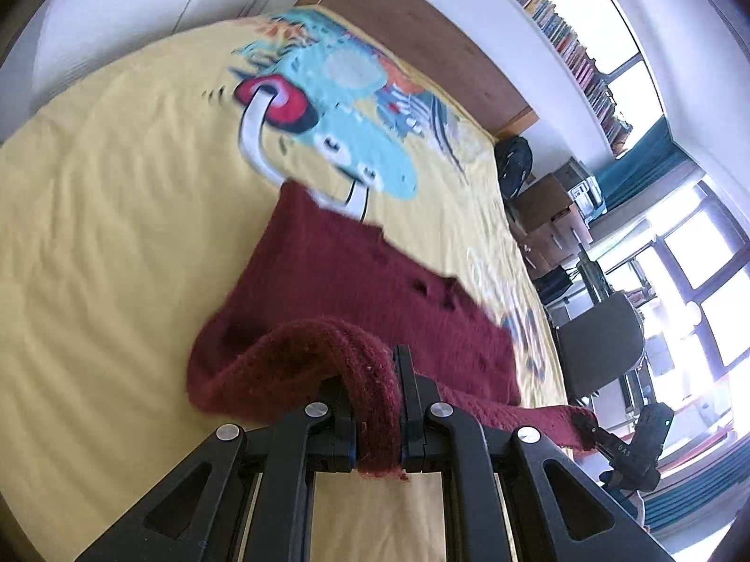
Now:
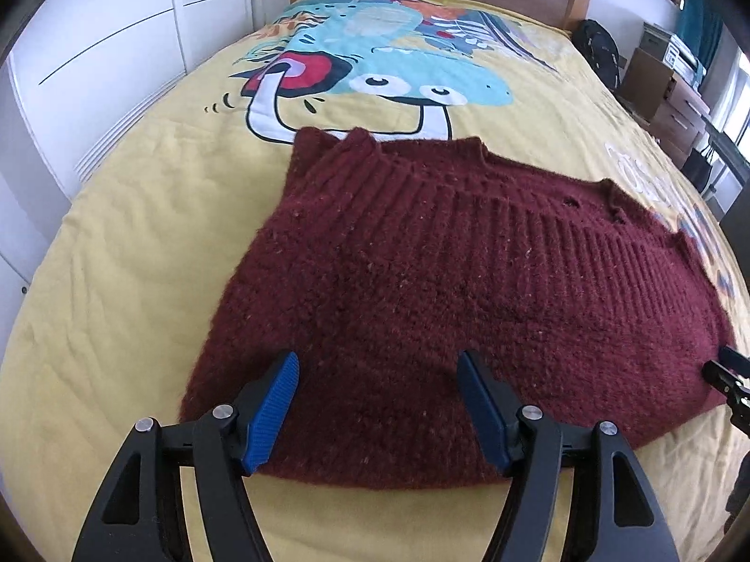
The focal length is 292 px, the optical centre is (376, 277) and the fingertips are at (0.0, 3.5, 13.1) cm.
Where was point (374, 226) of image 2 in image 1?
[312, 273]
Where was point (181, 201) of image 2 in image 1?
[182, 182]
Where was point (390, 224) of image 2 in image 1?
[320, 274]
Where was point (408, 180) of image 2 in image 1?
[336, 244]
